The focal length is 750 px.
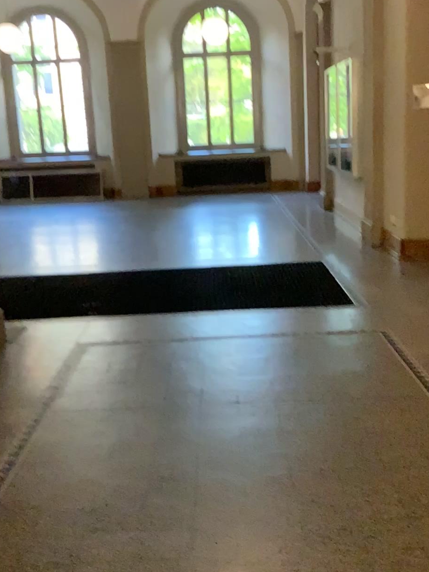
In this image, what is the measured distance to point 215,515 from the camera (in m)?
2.84

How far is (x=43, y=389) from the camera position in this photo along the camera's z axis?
14.1 feet

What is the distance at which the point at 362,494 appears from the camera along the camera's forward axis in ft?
9.64

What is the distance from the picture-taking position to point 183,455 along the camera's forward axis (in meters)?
3.37

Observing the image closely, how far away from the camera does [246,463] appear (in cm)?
327

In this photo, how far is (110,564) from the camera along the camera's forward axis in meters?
2.56

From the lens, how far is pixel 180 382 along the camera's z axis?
4.32m

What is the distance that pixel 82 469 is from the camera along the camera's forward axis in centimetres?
327

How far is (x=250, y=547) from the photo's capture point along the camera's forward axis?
263cm
